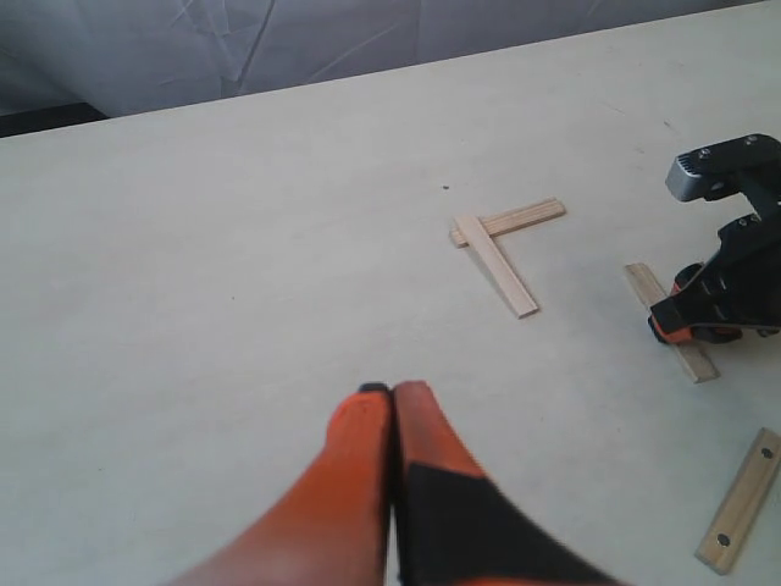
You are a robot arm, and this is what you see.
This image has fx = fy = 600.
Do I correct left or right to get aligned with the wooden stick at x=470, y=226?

right

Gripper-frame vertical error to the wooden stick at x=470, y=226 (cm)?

8.4 centimeters down

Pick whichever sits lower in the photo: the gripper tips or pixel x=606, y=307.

the gripper tips

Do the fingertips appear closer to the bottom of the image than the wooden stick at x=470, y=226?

yes

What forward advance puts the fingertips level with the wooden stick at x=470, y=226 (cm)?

approximately 41.4 centimeters

